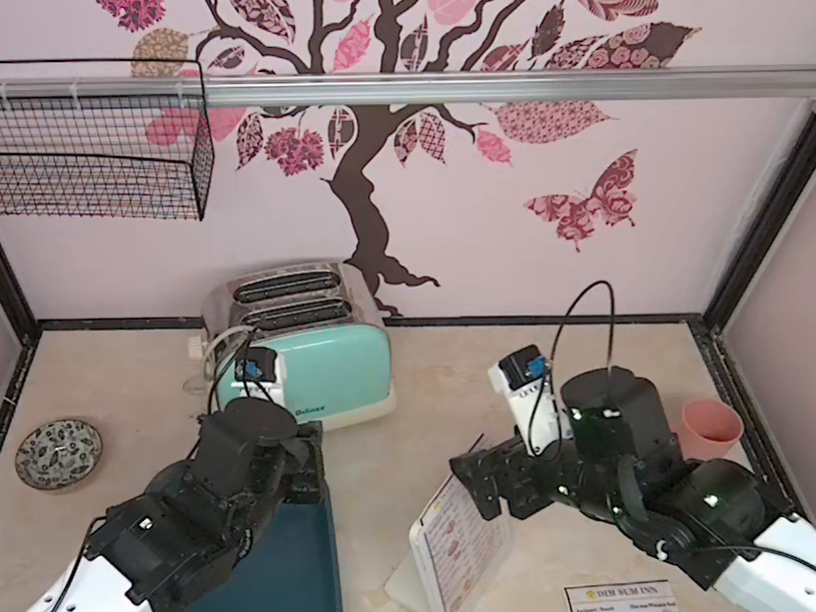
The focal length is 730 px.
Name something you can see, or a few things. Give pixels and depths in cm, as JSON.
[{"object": "aluminium rail back horizontal", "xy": [173, 92], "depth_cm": 92.4}, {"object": "black wire basket", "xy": [17, 133], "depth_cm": 95.6}]
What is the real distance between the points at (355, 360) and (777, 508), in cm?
59.5
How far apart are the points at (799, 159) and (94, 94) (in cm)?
96.3
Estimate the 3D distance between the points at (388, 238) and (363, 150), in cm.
16.9
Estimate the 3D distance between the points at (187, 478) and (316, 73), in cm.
63.3
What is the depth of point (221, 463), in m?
0.519
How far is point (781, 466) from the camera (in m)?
1.113
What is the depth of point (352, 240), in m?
1.176
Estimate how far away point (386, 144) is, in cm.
104.1
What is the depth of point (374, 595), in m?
0.925
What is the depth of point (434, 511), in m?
0.766
